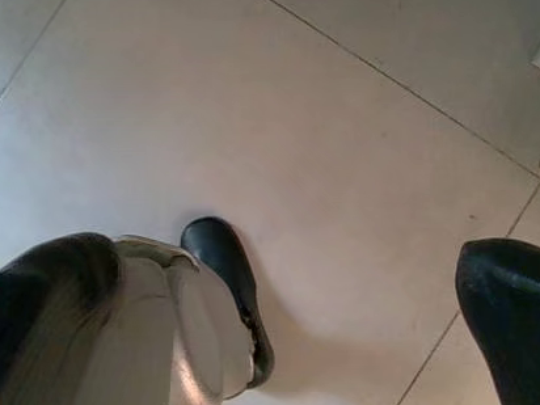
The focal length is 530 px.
> I need to know if pixel (539, 199) is closer than 28 centimetres to the camera. Yes or no?
no
> Between pixel (472, 277) and pixel (370, 306), which is further from where the shot was taken?
Of pixel (370, 306) and pixel (472, 277), the one sitting further away is pixel (370, 306).
> Distance of pixel (437, 1) relative to pixel (539, 199)? [cm]
Measured point to point, pixel (539, 199) and pixel (437, 1) are 26.2 centimetres apart.
> Depth of pixel (338, 363) from the viewer? [cm]
The camera sees pixel (338, 363) at a depth of 62.5 centimetres.
> I'd like to know the distance between pixel (311, 29) and pixel (370, 306). [cm]
Straight-line distance, pixel (311, 29) to pixel (370, 306): 32.9 centimetres.
> i need the depth for pixel (347, 349)
[cm]
The picture puts pixel (347, 349) at a depth of 62.4 centimetres.
> If I'm looking through this camera, how far away is pixel (437, 1)? [cm]
Seen from the camera, pixel (437, 1) lies at a depth of 61.9 centimetres.
> Estimate the distance between the camera and pixel (311, 29). [cm]
In camera coordinates, pixel (311, 29) has a depth of 61.3 centimetres.
